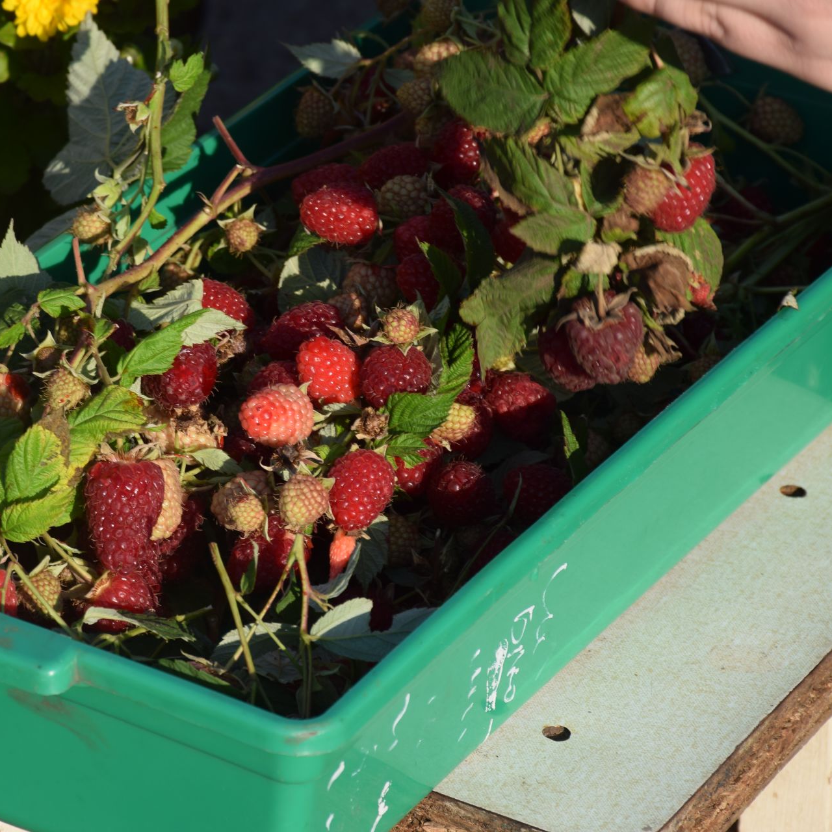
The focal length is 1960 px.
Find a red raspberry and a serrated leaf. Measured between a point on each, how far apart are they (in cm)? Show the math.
Red raspberry: at (123, 510), depth ≈ 50.3 cm
Serrated leaf: at (507, 308), depth ≈ 52.3 cm
Gap across the image ≈ 11.4 cm
Depth gap = 52.3 - 50.3 = 2.0 cm
Straight-line distance = √(gap across the image² + depth gap²) = √(11.4² + 2.0²) = 11.6 cm
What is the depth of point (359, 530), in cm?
53.2
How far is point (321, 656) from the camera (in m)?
0.51
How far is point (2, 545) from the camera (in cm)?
51.6
